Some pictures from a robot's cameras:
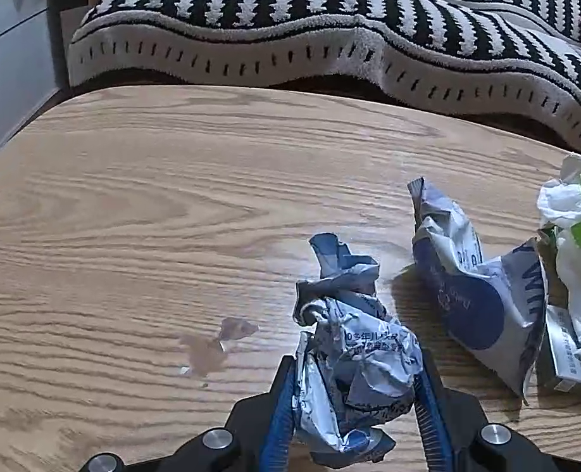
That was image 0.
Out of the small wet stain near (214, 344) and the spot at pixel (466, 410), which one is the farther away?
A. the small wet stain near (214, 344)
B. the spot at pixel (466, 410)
A.
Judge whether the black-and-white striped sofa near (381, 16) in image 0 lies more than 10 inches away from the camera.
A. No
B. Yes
B.
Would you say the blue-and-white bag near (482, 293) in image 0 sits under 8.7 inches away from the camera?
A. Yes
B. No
A.
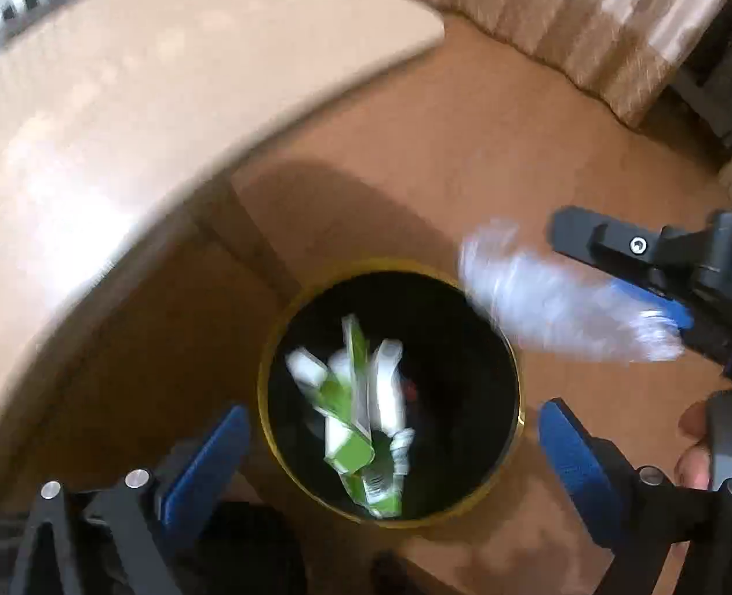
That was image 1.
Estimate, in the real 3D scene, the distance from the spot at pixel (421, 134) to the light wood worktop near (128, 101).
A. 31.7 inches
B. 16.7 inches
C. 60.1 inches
A.
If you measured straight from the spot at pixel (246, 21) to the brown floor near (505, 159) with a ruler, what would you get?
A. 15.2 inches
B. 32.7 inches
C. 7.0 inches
B.
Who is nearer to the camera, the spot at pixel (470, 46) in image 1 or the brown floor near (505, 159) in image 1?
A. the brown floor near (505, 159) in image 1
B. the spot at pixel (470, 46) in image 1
A.
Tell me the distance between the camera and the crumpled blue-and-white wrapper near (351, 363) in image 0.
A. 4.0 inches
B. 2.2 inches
A.
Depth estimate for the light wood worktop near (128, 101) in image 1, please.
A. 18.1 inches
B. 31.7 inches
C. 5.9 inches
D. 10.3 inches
C.
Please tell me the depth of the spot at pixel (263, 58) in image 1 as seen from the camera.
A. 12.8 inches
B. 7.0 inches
B.
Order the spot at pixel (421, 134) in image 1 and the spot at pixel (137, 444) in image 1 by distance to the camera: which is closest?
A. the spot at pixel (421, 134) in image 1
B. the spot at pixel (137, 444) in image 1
B.
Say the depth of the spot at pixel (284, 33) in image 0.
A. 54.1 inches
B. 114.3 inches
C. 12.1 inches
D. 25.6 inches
D.
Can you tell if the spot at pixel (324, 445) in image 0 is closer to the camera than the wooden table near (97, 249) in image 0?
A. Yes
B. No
A.
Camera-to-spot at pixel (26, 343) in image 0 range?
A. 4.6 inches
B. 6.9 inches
B.
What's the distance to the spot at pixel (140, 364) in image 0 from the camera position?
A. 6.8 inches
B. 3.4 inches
A.
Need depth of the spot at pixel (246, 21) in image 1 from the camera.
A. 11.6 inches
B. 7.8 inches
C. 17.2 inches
B.
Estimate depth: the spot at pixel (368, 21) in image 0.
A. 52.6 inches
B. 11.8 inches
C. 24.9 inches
C.
